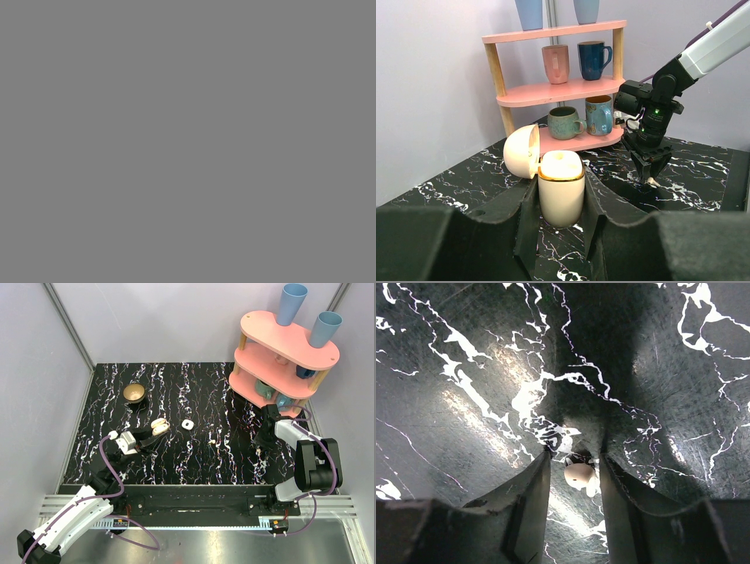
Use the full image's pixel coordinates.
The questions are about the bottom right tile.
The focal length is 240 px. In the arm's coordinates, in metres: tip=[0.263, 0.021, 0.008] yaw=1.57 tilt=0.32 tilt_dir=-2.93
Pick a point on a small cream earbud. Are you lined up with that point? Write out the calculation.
Small cream earbud: at (580, 473)
Going straight down, the gripper lands at: (573, 455)
Offset right in the picture ≈ 0.004 m
Offset up in the picture ≈ -0.009 m
Picture right, in the arm's axes = (cos(yaw), sin(yaw)) = (cos(1.57), sin(1.57)) = (0.001, 1.000)
Picture up, in the arm's axes = (-sin(yaw), cos(yaw)) = (-1.000, 0.001)
Move = offset right * picture right + offset up * picture up = 0.004 * (0.001, 1.000) + (-0.009) * (-1.000, 0.001) = (0.009, 0.004) m
Goal = tip + move = (0.263, 0.021) + (0.009, 0.004) = (0.272, 0.025) m
Distance to move = sqrt(0.009^2 + 0.004^2) = 0.010 m
Lined up (within 0.02 m)? 0.010 < 0.02, so yes
